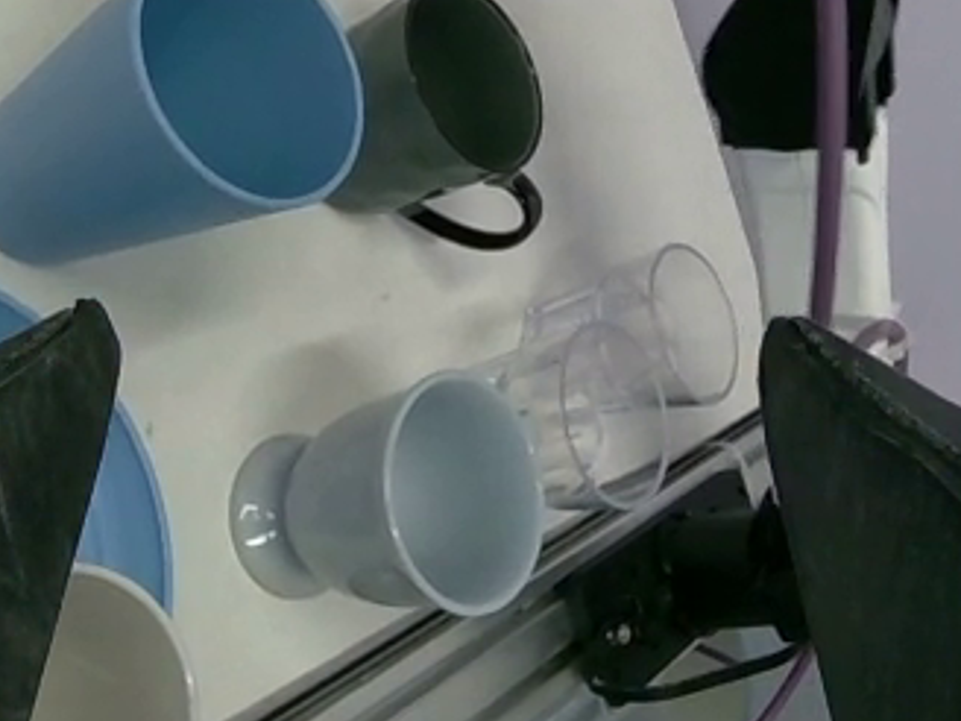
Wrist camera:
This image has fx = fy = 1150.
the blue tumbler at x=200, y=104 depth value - 406 millimeters.
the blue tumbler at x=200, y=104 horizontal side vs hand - Left.
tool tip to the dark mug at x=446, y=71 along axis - 293 millimeters.
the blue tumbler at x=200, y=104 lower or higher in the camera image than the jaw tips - Higher.
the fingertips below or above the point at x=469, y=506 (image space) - Above.
